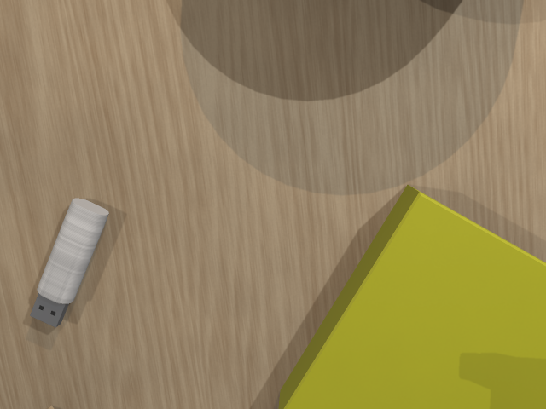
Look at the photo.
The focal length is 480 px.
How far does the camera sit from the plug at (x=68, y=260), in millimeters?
193 millimeters
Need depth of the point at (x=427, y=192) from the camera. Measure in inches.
7.4 inches
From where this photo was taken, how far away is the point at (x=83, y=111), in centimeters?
19.2 centimeters
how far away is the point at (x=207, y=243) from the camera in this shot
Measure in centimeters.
19.8 centimeters
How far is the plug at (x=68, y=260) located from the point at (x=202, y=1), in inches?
4.5 inches
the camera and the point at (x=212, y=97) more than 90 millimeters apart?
Yep
